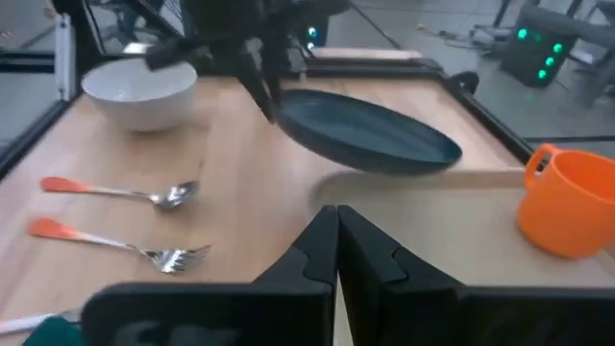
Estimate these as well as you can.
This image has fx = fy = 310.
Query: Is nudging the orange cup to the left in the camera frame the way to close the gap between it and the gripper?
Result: yes
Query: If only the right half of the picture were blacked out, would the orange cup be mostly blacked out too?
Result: yes
